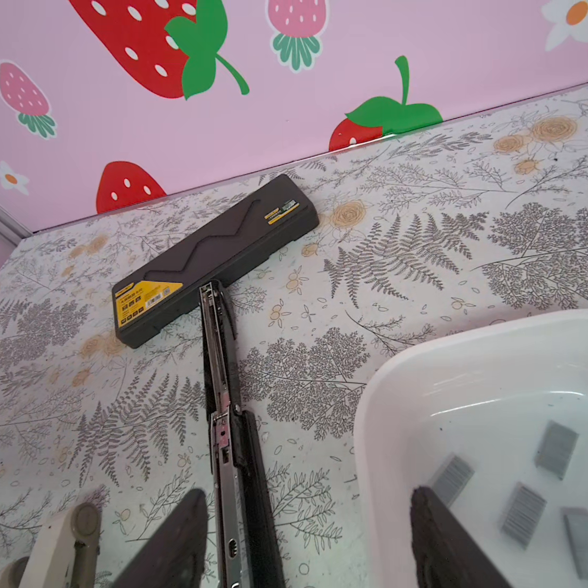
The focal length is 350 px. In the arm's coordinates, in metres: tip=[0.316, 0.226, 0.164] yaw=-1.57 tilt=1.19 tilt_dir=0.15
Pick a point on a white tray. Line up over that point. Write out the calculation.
White tray: at (521, 328)
Going straight down, the gripper lands at: (375, 553)
Offset right in the image ≈ 0.091 m
Offset up in the image ≈ 0.091 m
Image right, in the arm's axes = (cos(yaw), sin(yaw)) = (cos(-1.57), sin(-1.57)) = (0.001, -1.000)
Image up, in the arm's axes = (-sin(yaw), cos(yaw)) = (1.000, 0.001)
Move = offset right × image right + offset up × image up = 0.091 × (0.001, -1.000) + 0.091 × (1.000, 0.001) = (0.091, -0.091) m
Goal = tip + move = (0.316, 0.226) + (0.091, -0.091) = (0.407, 0.135) m
Distance to move = √(0.091² + (-0.091)²) = 0.129 m
Lined up before moving (within 0.02 m)? 0.129 ≥ 0.02, so no
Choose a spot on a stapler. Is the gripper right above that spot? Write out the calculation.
Stapler: at (230, 485)
Going straight down, the gripper lands at: (375, 553)
Offset right in the image ≈ -0.100 m
Offset up in the image ≈ 0.046 m
Image right, in the arm's axes = (cos(yaw), sin(yaw)) = (cos(-1.57), sin(-1.57)) = (0.001, -1.000)
Image up, in the arm's axes = (-sin(yaw), cos(yaw)) = (1.000, 0.001)
Move = offset right × image right + offset up × image up = -0.100 × (0.001, -1.000) + 0.046 × (1.000, 0.001) = (0.046, 0.100) m
Goal = tip + move = (0.316, 0.226) + (0.046, 0.100) = (0.362, 0.326) m
Distance to move = √(0.046² + 0.100²) = 0.110 m
Lined up (within 0.02 m)? 0.110 ≥ 0.02, so no
